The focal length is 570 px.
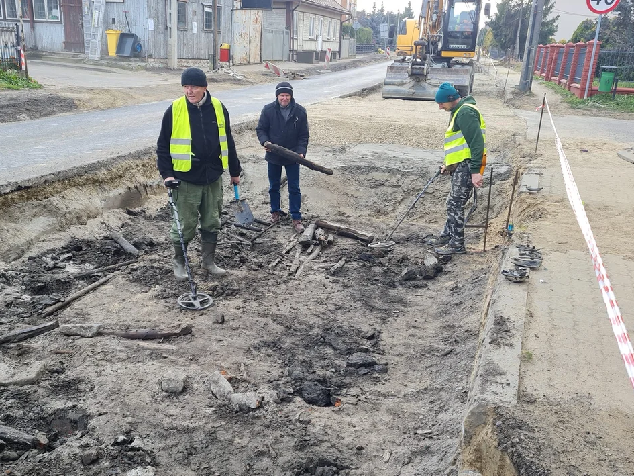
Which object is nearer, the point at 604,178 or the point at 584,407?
the point at 584,407

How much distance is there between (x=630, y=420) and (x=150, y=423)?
9.27 ft

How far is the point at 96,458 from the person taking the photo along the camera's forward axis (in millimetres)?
3300

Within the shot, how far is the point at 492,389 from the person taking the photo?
3.42 meters

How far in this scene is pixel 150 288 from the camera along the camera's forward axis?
19.3 feet

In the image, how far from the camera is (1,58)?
684 inches

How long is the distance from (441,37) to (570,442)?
2049cm

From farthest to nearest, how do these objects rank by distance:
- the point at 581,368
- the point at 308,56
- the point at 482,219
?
the point at 308,56, the point at 482,219, the point at 581,368

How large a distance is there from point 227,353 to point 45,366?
1.39 m

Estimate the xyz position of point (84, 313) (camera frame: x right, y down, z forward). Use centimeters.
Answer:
(-217, 71, 520)

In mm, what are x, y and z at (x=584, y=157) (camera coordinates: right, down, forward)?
(4903, -1485, 10976)

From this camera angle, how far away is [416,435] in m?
3.73

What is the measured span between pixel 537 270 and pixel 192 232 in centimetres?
340

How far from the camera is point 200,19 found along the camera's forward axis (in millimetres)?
29801

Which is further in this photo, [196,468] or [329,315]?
[329,315]

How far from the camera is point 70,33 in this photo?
27.2 m

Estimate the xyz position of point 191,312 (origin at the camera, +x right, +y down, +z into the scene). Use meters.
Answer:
(-1.20, 0.71, 5.40)

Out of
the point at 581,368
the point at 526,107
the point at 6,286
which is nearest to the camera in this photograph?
the point at 581,368

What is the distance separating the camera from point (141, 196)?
8461 millimetres

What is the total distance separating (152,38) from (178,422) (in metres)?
25.9

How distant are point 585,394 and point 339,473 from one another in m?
1.51

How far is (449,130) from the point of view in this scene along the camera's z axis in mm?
6814

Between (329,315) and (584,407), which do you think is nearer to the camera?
(584,407)
